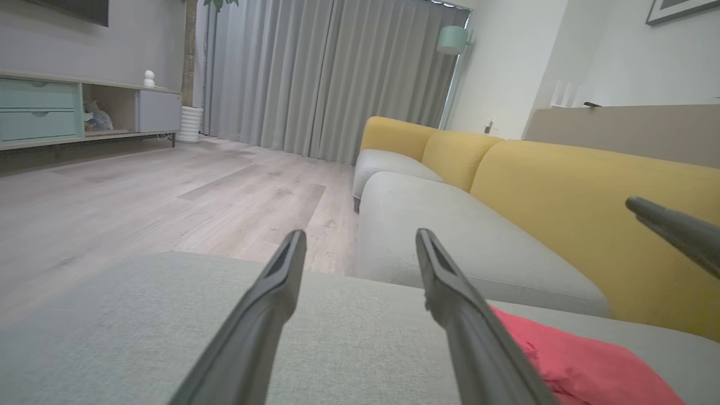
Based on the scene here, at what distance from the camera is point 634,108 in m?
1.055

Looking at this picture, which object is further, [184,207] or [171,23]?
[171,23]

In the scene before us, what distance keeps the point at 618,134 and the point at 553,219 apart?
543 millimetres

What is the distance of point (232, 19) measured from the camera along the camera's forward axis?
322.2cm

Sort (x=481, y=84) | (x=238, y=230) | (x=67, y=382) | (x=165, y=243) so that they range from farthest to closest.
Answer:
(x=481, y=84) → (x=238, y=230) → (x=165, y=243) → (x=67, y=382)

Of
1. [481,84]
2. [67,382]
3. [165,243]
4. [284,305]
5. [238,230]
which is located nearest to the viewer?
[284,305]

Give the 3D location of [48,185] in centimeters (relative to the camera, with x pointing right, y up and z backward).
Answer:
(-152.3, 8.8, -128.6)

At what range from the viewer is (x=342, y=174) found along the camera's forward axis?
3.006 meters

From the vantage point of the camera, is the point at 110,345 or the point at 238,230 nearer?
the point at 110,345

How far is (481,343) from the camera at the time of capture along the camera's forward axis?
2.44 inches

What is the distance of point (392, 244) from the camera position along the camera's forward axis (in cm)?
66.0

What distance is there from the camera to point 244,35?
10.714 feet

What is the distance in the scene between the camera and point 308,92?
135.86 inches

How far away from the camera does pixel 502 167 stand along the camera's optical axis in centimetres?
134.4

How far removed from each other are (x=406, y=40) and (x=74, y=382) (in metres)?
3.814

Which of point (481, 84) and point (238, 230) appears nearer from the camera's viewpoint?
point (238, 230)

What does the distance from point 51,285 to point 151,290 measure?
2.503 ft

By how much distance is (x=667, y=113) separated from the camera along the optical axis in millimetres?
922

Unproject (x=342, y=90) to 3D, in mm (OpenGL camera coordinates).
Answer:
(-214, 1359, -3454)

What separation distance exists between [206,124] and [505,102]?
331.4 centimetres

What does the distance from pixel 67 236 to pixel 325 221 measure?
42.48 inches

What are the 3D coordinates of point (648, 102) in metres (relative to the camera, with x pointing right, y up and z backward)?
(1.337, 0.468, -1.252)

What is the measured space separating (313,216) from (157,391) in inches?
57.15
